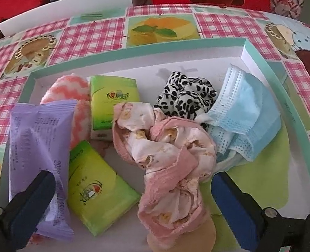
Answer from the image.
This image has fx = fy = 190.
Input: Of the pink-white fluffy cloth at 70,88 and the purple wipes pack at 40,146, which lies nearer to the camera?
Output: the purple wipes pack
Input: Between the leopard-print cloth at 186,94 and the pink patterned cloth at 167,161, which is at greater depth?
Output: the leopard-print cloth
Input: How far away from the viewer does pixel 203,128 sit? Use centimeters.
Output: about 13.9 centimeters
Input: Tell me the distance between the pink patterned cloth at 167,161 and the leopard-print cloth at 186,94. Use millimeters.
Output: about 60 millimeters
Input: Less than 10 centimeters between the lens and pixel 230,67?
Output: no
